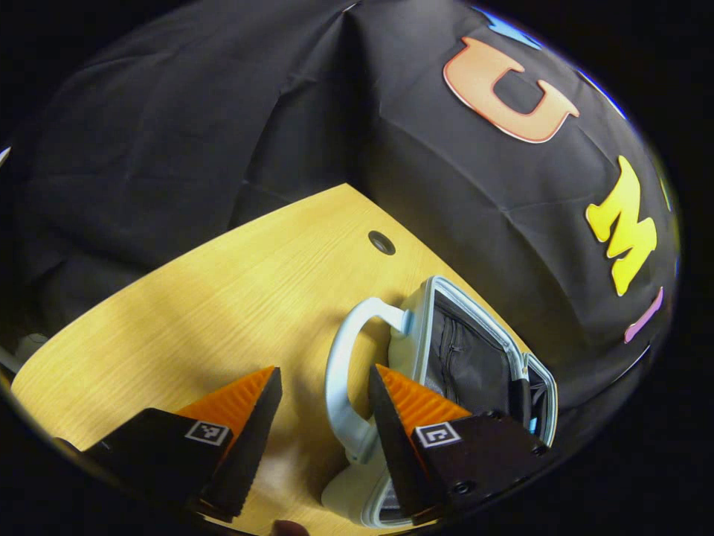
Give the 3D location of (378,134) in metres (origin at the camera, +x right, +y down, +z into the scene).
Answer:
(0.047, -0.288, 0.382)

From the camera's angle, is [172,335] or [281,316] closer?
[172,335]

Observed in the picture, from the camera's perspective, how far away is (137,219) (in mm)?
338

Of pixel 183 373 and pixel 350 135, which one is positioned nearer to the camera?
pixel 183 373

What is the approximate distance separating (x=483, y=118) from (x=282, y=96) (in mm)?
381

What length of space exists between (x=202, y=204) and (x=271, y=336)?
425 millimetres

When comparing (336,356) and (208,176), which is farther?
(208,176)

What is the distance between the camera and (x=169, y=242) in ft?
1.417

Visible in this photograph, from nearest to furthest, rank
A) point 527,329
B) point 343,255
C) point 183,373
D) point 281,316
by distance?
point 183,373
point 281,316
point 343,255
point 527,329

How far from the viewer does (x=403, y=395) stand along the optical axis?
102mm

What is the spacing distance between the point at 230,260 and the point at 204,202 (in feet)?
1.163

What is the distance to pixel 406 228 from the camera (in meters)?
0.475

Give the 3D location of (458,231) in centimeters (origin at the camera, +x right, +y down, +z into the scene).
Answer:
(20.8, -8.3, 44.4)

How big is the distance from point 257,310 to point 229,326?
2.8 centimetres

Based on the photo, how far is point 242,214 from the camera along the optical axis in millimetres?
489

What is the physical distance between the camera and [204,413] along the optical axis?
6.6 cm

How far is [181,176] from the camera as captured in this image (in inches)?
13.28

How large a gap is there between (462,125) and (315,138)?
0.290 metres

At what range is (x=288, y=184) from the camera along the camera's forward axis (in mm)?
465

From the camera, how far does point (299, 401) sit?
0.441ft

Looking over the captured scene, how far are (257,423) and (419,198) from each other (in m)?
0.457

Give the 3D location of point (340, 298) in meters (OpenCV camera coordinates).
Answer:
(-0.016, 0.034, 0.228)

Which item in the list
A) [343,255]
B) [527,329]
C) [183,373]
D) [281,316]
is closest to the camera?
[183,373]
